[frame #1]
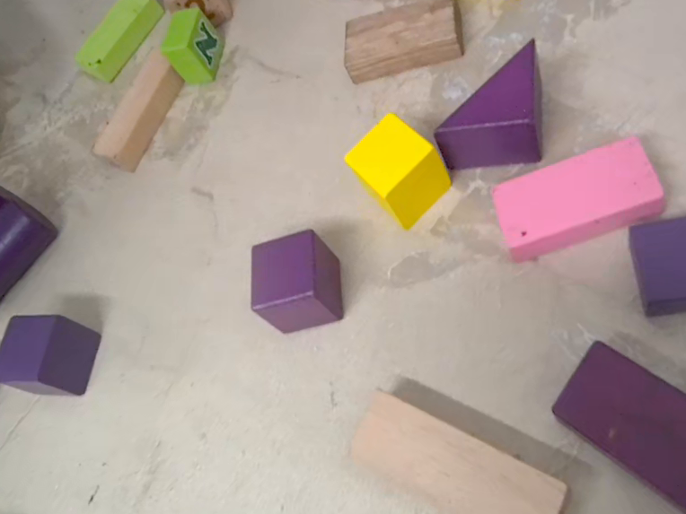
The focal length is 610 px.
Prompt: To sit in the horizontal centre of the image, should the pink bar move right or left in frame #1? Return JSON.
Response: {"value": "left"}

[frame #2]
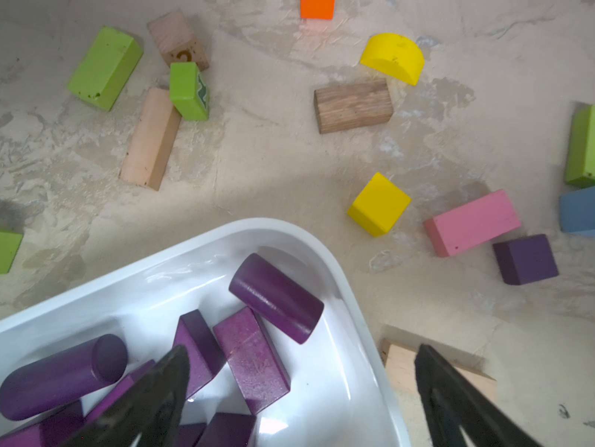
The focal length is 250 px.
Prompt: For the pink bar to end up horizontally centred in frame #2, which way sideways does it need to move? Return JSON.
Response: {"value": "left"}

